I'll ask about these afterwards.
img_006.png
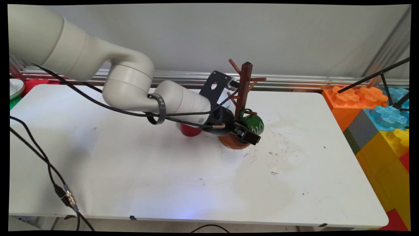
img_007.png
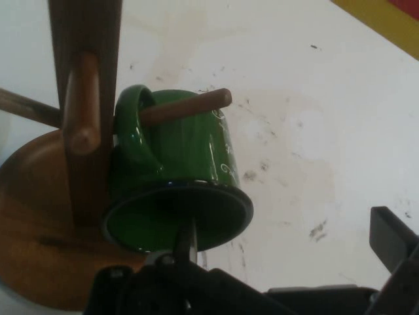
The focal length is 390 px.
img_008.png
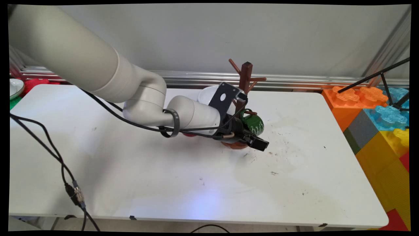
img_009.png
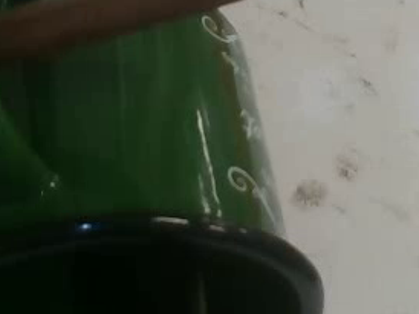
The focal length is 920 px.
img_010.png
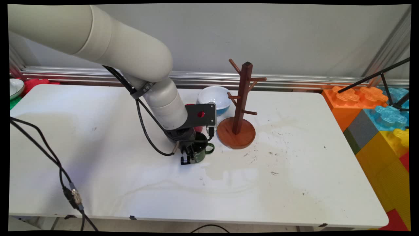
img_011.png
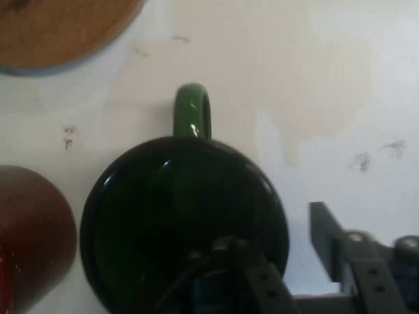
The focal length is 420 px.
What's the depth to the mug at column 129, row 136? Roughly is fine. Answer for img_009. I'd say 17 cm.
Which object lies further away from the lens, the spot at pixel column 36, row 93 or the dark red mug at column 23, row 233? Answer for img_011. It's the spot at pixel column 36, row 93.
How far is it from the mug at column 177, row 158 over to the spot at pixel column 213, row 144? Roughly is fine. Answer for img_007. Roughly 3 cm.
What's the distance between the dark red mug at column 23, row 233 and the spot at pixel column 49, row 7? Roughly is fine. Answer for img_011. Somewhere around 12 cm.
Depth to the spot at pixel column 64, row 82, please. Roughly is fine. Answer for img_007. Around 16 cm.
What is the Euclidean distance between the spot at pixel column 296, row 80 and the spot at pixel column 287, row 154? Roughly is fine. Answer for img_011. approx 4 cm
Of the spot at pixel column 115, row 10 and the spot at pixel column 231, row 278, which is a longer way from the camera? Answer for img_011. The spot at pixel column 115, row 10.
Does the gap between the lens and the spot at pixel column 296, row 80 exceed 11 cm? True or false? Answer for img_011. true
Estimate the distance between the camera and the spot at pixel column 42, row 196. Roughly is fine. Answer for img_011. 25 cm or so.
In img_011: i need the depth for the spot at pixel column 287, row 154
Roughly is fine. It's about 25 cm away.
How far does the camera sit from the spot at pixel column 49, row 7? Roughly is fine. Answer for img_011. 23 cm from the camera.
